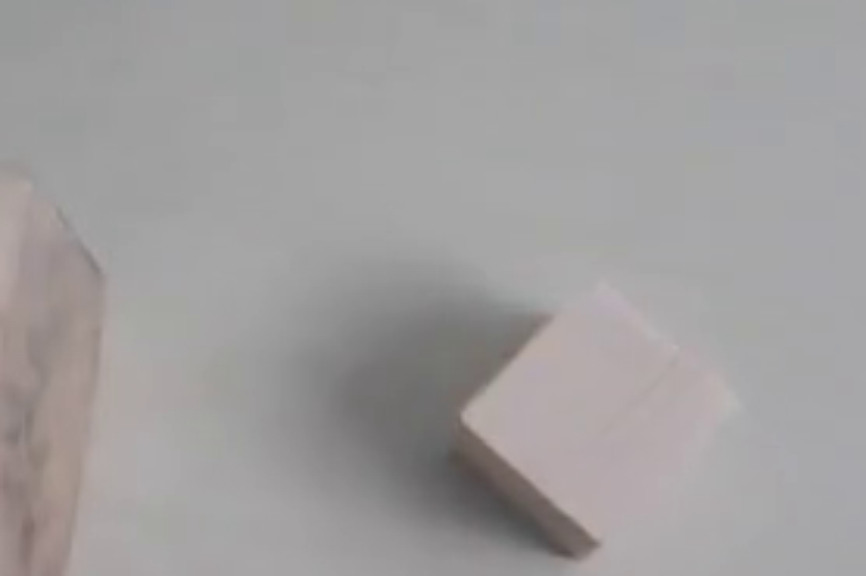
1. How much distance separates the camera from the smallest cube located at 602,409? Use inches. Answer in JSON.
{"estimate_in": 11.7}
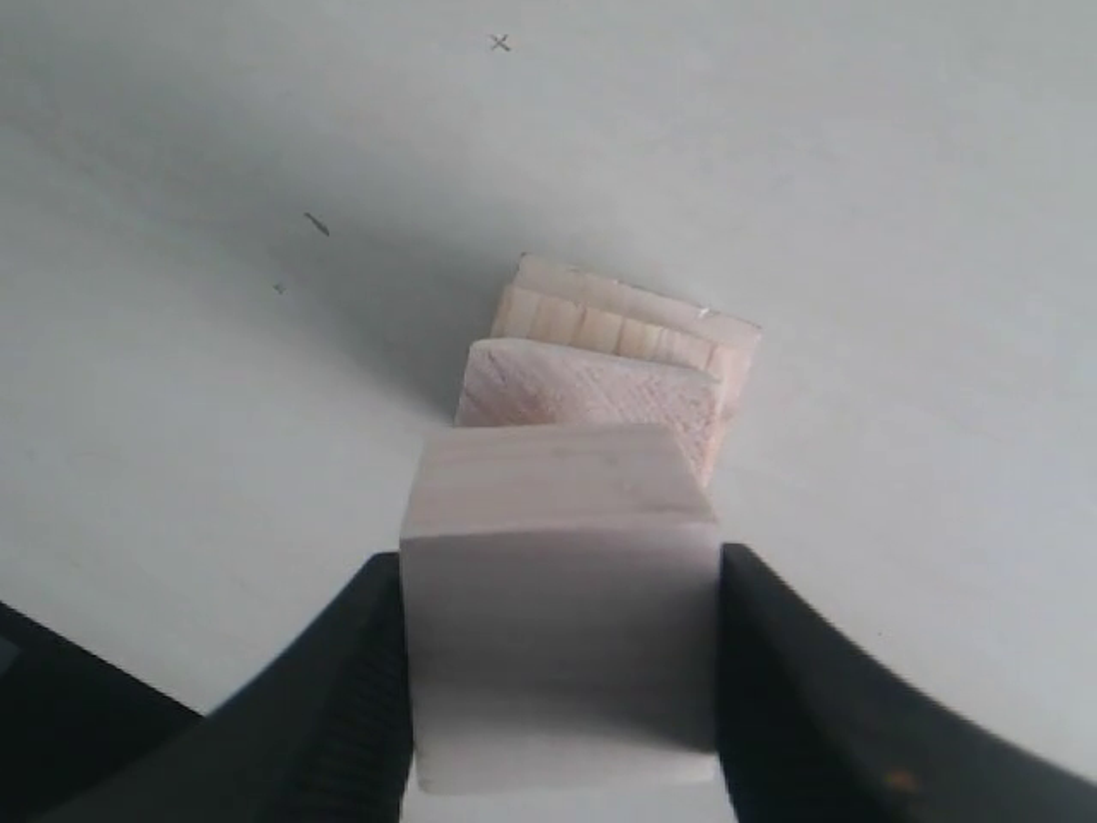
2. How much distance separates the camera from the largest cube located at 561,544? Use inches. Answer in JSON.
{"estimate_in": 4.3}
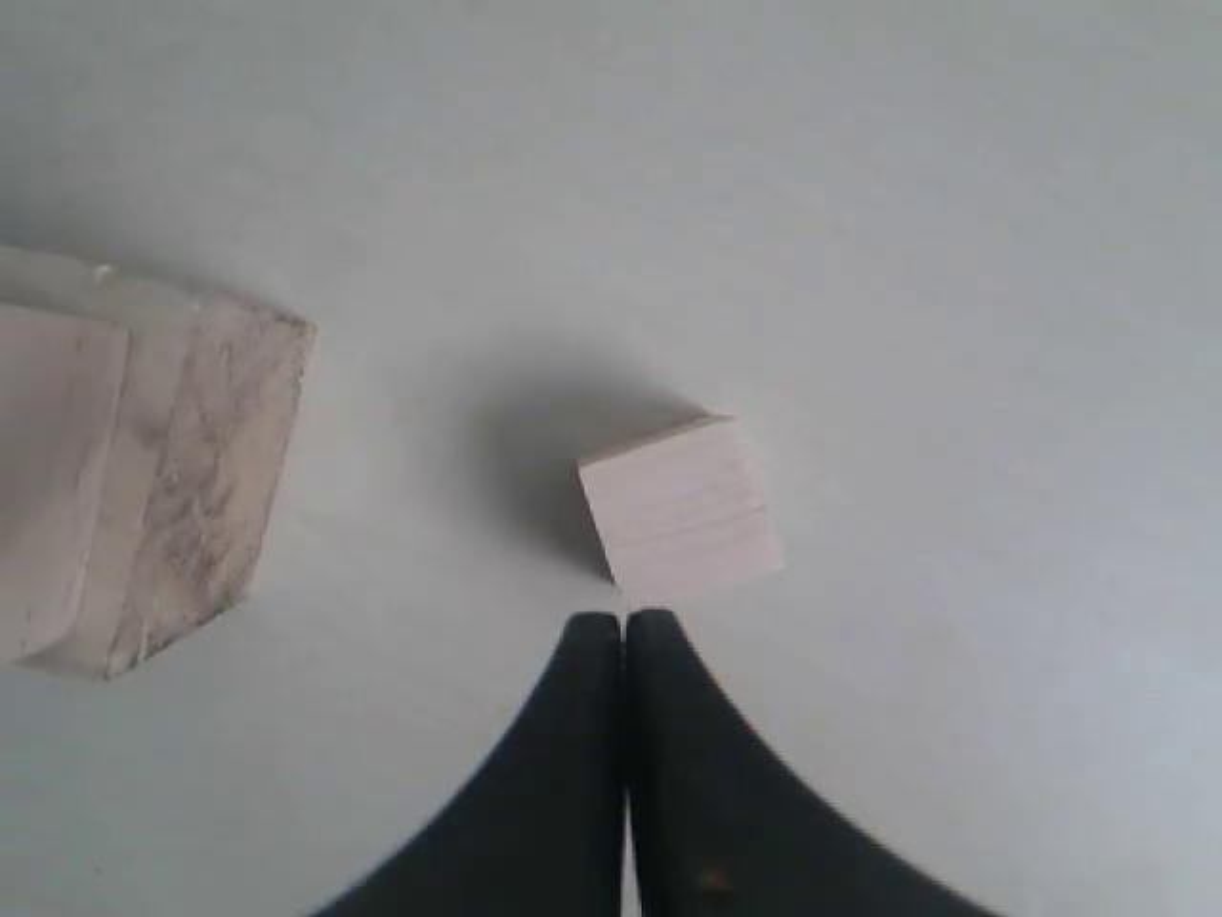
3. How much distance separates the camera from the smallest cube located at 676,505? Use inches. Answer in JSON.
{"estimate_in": 8.7}
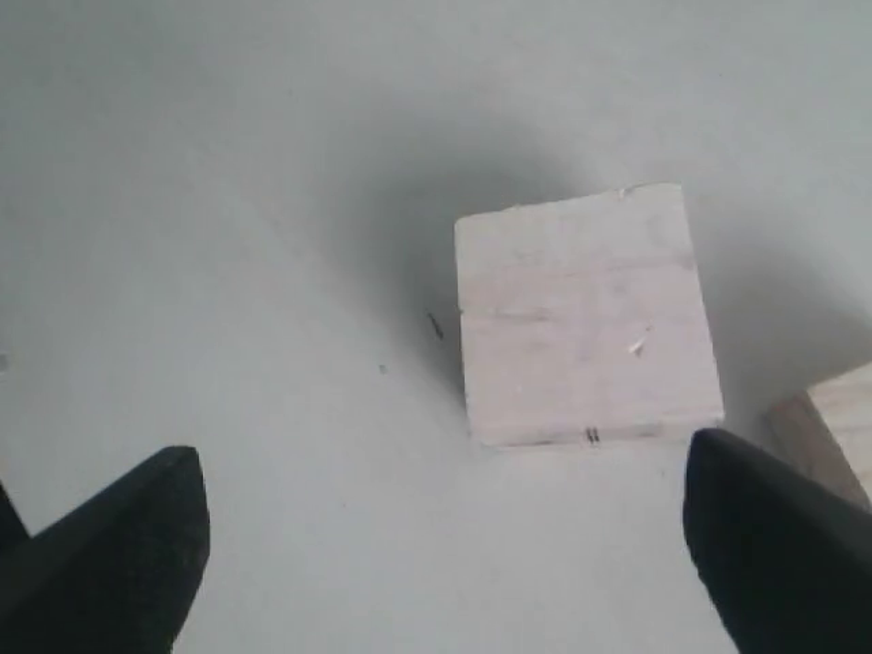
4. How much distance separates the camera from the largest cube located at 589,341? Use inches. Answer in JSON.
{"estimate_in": 8.7}
